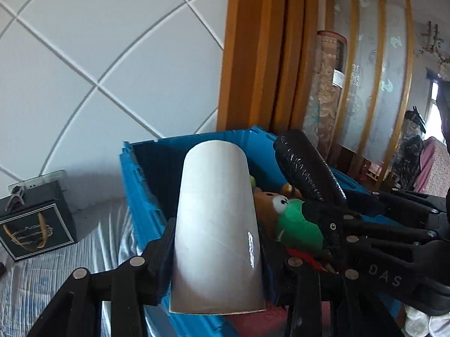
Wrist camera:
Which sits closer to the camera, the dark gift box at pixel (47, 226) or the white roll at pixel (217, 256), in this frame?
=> white roll
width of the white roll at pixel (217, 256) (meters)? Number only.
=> 0.034
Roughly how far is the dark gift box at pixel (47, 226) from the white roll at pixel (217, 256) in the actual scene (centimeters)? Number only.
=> 58.0
